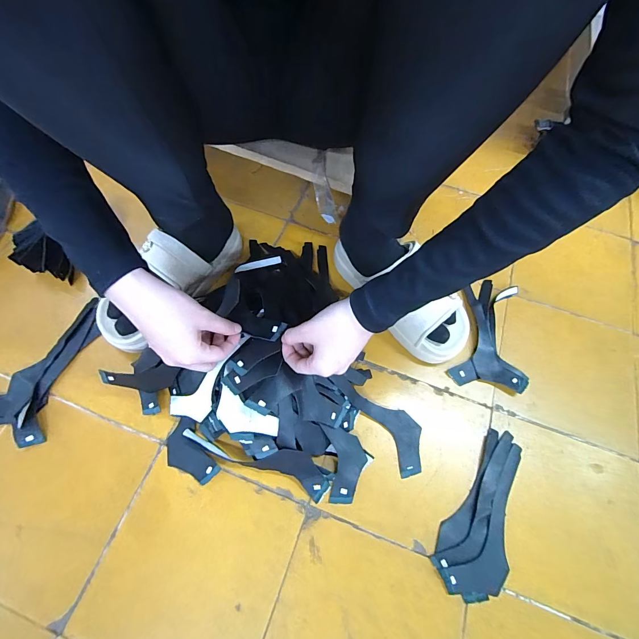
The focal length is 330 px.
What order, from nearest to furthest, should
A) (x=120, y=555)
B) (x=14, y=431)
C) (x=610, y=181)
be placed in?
(x=610, y=181), (x=120, y=555), (x=14, y=431)

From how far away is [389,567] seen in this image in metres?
0.37

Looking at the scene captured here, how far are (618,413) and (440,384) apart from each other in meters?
0.24

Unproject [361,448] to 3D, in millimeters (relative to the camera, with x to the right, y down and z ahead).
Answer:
(55, 169, 425)

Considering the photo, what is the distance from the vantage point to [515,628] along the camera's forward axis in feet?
1.15

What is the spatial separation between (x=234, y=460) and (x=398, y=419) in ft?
0.73

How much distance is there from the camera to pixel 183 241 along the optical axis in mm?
426

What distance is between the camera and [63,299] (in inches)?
19.57

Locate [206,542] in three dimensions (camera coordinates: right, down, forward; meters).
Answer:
(-0.132, 0.259, 0.378)

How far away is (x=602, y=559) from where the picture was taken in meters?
0.38

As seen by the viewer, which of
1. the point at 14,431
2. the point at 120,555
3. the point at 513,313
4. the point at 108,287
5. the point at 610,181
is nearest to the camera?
the point at 610,181

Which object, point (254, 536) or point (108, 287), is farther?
point (254, 536)

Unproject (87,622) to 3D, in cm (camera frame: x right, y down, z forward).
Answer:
(-24.4, 31.8, 34.3)

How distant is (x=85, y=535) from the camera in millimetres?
375

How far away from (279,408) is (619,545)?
17.17 inches

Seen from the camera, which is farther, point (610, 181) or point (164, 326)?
point (164, 326)

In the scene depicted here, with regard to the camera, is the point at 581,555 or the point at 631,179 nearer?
the point at 631,179

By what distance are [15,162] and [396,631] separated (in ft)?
1.89

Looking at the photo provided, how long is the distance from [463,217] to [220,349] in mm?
280

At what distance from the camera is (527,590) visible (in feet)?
1.19

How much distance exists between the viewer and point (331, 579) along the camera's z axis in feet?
1.20

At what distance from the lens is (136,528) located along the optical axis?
1.246 feet

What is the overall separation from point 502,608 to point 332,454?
24.2cm
